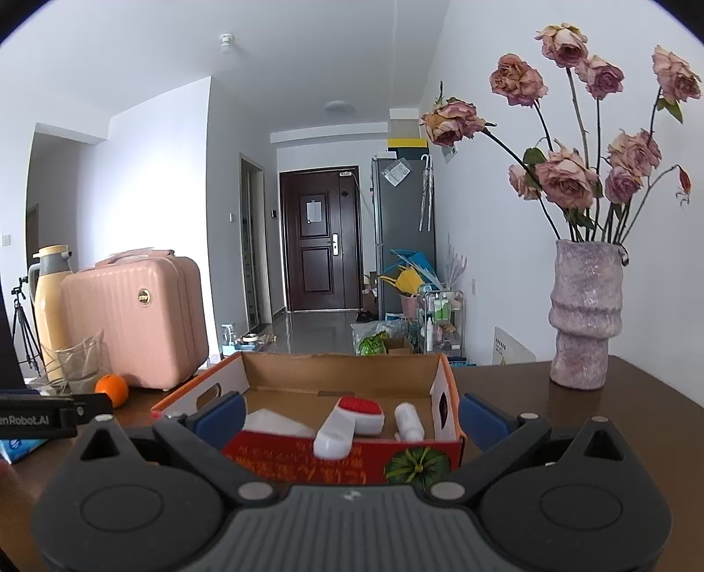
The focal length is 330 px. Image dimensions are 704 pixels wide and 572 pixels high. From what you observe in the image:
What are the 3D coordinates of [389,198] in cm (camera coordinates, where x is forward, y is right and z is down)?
(283.5, 32.3, -108.9)

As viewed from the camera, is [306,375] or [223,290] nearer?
[306,375]

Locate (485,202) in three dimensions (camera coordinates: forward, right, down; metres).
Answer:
(1.487, 0.662, -0.581)

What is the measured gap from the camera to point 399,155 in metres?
2.81

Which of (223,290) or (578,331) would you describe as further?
(223,290)

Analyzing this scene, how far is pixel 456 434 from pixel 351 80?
344.0 cm

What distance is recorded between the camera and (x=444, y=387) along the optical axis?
0.39 meters

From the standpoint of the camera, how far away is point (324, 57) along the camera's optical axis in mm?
2186

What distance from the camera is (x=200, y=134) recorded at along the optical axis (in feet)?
7.63

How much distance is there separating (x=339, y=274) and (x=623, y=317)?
4.32m

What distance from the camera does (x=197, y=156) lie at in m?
2.37

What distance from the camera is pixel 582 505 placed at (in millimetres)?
43

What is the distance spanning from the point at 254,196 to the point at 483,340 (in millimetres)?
3382

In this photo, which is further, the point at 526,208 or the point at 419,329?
the point at 419,329

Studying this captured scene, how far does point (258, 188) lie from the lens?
3828 mm

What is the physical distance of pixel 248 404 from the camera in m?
0.47

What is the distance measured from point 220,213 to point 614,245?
3.04 metres

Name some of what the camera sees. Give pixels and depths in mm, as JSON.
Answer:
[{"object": "small white bottle", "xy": [409, 423], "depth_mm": 356}]
